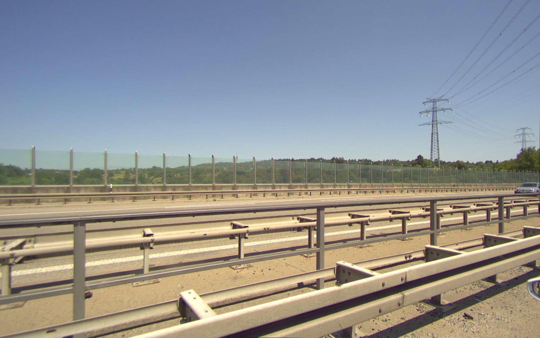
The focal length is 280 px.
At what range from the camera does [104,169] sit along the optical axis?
19.9 metres

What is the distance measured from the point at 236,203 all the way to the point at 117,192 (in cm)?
859

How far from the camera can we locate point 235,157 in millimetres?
25001

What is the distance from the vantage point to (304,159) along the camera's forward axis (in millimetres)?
29303

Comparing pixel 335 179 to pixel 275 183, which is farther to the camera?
pixel 335 179

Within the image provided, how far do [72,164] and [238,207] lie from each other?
12.8 metres

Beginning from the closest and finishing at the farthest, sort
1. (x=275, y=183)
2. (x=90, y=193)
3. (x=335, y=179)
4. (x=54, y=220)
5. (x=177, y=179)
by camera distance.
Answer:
(x=54, y=220) < (x=90, y=193) < (x=177, y=179) < (x=275, y=183) < (x=335, y=179)

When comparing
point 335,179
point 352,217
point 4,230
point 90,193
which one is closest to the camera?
point 352,217

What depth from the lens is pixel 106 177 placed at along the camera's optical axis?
19.9 m

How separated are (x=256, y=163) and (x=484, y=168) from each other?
45.8 metres

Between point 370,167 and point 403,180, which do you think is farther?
point 403,180

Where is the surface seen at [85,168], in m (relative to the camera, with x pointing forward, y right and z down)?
(19.32, -13.02, -0.16)

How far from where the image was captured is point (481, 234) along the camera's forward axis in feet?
21.3

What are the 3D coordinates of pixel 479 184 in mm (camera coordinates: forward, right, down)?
(45634, 34138, 2068)

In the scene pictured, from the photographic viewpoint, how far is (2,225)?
8983mm

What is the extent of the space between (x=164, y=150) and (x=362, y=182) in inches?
890

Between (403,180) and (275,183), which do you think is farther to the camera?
(403,180)

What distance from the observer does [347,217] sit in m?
5.84

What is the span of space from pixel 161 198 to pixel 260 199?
7275 millimetres

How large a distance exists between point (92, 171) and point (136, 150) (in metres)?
3.22

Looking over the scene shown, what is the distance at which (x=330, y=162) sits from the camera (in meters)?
31.1

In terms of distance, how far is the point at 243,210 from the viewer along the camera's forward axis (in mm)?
13079

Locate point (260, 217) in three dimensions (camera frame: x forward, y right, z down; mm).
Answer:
(10569, -443, 1700)
